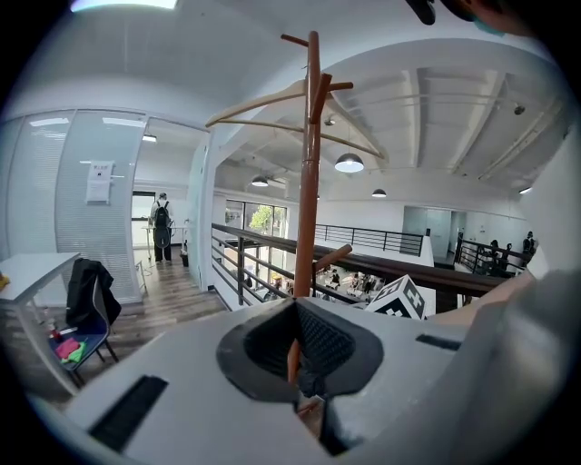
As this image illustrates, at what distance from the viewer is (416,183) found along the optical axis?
3988mm

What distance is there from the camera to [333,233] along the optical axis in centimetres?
674.8

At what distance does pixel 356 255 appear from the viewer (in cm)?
63.8

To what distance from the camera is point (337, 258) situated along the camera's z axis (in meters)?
0.257

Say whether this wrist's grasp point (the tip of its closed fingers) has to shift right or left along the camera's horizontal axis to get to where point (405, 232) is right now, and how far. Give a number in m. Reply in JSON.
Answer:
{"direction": "right", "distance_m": 4.648}

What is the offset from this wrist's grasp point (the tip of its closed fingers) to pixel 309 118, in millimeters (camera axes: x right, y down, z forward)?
(24, -263, 102)

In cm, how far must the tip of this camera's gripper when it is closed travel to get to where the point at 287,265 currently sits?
717.0

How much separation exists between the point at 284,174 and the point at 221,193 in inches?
106.62

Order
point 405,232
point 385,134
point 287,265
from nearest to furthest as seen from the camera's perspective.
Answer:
1. point 385,134
2. point 405,232
3. point 287,265

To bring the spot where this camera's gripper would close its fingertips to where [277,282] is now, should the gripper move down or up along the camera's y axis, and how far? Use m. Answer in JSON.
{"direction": "down", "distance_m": 2.581}

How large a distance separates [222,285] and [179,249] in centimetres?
312.6

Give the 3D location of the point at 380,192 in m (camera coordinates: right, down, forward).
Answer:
(3.387, -1.492, 4.596)

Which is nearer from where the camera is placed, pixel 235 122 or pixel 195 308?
pixel 235 122

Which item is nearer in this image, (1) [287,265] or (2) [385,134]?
(2) [385,134]

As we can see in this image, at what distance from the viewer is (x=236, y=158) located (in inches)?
178.69

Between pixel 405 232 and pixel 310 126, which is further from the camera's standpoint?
pixel 405 232

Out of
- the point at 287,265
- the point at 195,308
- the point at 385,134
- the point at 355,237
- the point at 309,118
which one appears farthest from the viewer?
the point at 287,265

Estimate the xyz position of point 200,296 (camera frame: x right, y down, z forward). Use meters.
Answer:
(-1.329, 0.950, 1.665)

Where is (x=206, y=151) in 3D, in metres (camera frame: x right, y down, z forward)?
(-1.240, -1.165, 1.643)

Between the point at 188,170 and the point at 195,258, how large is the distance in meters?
2.926

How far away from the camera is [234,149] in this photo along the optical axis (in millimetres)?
1858

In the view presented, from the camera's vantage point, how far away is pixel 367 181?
17.213 ft

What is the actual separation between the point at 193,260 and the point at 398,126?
5299 mm

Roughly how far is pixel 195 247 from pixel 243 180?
393.9cm

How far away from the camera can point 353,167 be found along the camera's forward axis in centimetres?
220.2

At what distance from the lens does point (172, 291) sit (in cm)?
160.0

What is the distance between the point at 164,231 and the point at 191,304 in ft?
7.090
